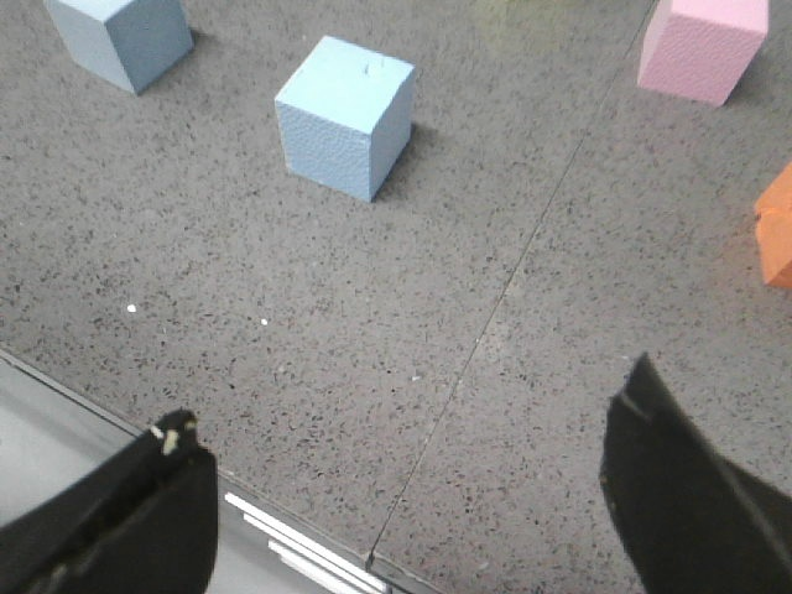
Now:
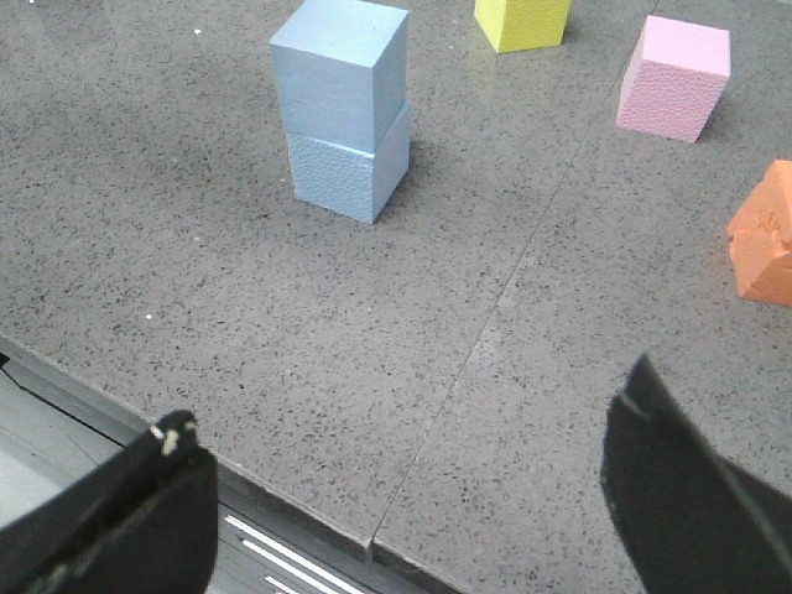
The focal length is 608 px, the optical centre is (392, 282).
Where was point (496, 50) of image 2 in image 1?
out of view
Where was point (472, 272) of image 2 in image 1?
[477, 257]
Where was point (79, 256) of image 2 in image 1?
[55, 240]
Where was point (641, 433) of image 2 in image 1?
on the gripper
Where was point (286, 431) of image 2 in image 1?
[280, 435]
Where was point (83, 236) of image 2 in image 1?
[59, 218]
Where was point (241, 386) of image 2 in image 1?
[232, 386]
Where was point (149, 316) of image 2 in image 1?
[132, 308]
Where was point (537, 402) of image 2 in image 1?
[546, 403]
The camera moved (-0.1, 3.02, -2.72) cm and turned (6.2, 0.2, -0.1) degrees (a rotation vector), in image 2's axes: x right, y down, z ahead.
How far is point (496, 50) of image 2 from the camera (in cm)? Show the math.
Match in image 1: out of view, so can't triangulate
Depth by eye ≈ 53.3 cm
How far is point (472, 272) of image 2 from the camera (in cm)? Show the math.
Match in image 1: (477, 257)
Lens distortion: small
Corrected for the turn = (477, 257) rotated by (-6.2, -0.2, 0.1) degrees = (475, 323)
Parallax in y = 323 - 272 = 51 px
Pixels from centre = 323 - 282 = 41 px
Depth = (focal length × move down - pixels from centre × move ahead) / parallax = (608 × 3.02 - 41 × (-2.72)) / 51 = (1836.16 - (-111.52)) / 51 = 1947.68 / 51 = 38.2 cm
